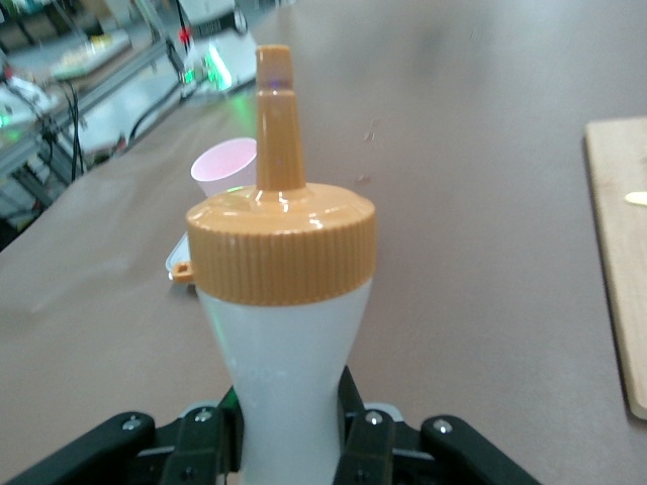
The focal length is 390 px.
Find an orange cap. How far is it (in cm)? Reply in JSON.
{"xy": [281, 241], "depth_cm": 9.1}
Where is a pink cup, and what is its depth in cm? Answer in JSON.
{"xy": [225, 167], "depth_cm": 41.2}
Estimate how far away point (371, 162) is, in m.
0.538
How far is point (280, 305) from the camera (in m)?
0.097
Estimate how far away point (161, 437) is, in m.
0.113
